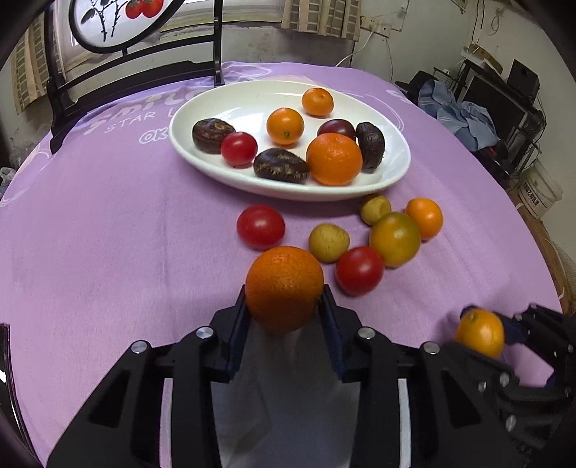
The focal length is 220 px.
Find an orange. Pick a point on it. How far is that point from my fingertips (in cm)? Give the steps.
Where the fingertips would meet: at (284, 294), depth ≈ 13.1 cm
Orange: at (284, 280), depth ≈ 9.4 cm
Forward = object depth - fingertip depth = 9.4 - 13.1 = -3.7 cm
Right of the fingertips ≈ 0.0 cm
Down from the fingertips ≈ -1.6 cm
Straight-line distance = √(forward² + right² + down²) = √((-3.7)² + 0.0² + (-1.6)²) = 4.0 cm
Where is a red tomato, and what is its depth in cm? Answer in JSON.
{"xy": [360, 267], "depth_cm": 12.1}
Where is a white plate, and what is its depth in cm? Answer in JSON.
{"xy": [244, 104], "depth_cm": 25.5}
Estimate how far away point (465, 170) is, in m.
0.252
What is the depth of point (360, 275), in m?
0.120
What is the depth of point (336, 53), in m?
0.782
